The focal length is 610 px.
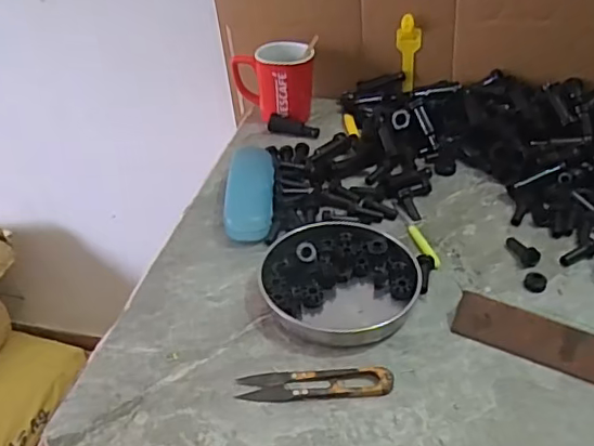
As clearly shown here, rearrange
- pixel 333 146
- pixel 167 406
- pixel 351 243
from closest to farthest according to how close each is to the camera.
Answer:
pixel 167 406, pixel 351 243, pixel 333 146

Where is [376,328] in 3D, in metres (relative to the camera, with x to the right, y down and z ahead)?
(0.067, 0.089, 0.510)

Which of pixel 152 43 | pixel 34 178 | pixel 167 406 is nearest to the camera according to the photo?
pixel 167 406

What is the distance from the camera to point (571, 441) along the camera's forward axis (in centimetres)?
43.0

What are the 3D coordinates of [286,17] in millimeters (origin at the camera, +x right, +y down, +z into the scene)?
(-14, -285, 842)

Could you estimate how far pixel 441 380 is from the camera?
477mm

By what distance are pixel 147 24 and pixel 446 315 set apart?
2.509 ft

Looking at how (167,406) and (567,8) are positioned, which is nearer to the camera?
(167,406)

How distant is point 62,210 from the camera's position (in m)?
1.20

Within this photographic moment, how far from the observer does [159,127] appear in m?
1.10

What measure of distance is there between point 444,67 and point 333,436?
0.57 m

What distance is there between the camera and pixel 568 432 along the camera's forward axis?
1.429ft

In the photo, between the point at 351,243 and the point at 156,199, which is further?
the point at 156,199

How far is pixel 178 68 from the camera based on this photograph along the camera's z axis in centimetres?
106.5

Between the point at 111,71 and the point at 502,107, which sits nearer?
the point at 502,107

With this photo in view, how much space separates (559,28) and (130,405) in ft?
2.25

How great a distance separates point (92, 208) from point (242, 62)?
0.51 meters

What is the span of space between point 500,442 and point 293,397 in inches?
5.99

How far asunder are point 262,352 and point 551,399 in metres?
0.23

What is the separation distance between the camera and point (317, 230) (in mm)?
592

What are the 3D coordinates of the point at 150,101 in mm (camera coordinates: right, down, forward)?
(-264, -219, 1091)

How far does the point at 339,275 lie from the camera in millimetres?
560

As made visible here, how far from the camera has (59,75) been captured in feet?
3.55
